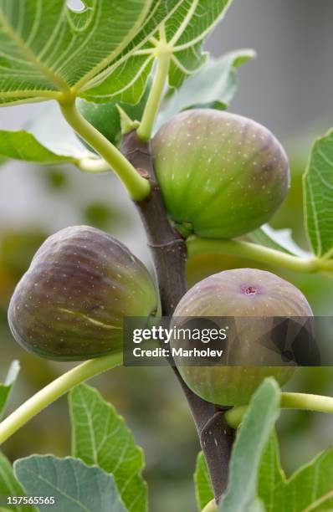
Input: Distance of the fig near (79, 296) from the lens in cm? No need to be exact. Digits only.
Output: 42
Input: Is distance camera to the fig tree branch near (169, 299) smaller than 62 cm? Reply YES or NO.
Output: YES
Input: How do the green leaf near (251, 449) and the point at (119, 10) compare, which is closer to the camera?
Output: green leaf near (251, 449)
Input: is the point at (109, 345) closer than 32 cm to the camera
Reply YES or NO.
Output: NO
